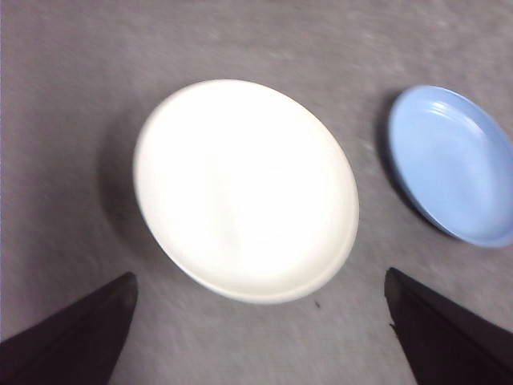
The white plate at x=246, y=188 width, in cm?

Approximately 21.0 cm.

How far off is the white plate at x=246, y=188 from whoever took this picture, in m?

Approximately 0.343 m.

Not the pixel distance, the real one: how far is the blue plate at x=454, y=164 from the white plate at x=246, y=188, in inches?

Approximately 10.9 in.

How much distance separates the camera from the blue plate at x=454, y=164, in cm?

Approximately 45.3 cm.

